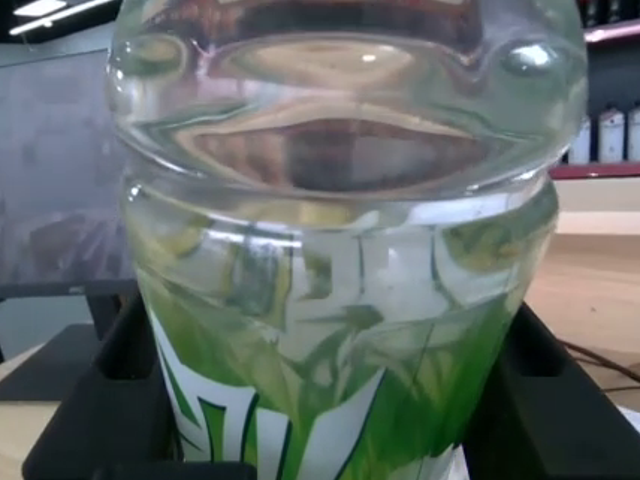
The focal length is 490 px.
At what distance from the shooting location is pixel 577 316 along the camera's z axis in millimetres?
553

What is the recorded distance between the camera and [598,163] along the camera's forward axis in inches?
71.06

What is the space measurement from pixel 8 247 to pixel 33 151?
124mm

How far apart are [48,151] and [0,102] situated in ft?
0.268

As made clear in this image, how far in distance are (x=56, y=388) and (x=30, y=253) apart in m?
0.168

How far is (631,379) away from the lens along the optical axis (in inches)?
19.60

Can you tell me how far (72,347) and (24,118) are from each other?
30.7 cm

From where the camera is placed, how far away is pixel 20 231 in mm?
570

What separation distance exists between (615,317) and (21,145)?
27.46 inches

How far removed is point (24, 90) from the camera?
0.550 m

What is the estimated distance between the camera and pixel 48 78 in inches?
21.55

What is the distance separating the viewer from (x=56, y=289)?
57.6 centimetres

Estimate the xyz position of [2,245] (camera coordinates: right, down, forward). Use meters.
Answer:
(-0.395, 0.007, 0.573)

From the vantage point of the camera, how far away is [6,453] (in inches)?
18.00

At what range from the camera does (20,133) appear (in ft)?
1.824

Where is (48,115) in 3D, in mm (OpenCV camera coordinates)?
(-321, -147, 553)

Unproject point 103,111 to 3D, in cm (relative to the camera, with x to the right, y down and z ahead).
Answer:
(-25.3, -15.0, 55.3)
